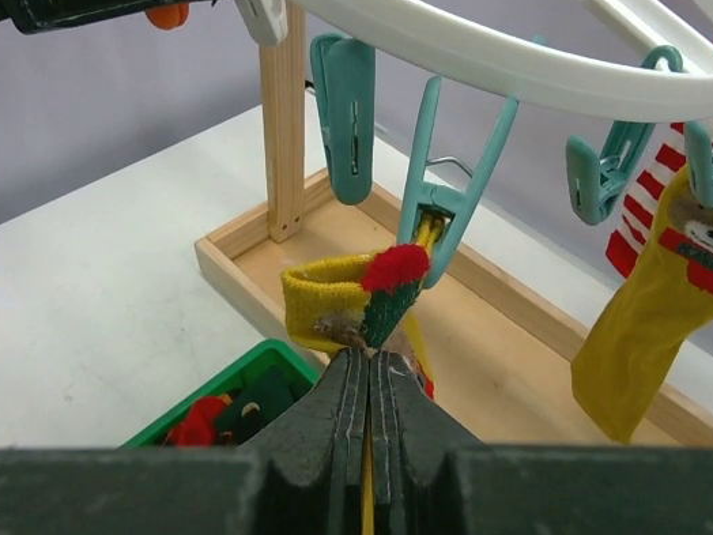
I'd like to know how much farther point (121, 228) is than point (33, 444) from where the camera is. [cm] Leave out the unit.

19.2

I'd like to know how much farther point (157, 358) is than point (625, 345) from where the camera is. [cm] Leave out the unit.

23.9

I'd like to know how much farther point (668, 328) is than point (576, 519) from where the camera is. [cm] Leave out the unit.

28.1

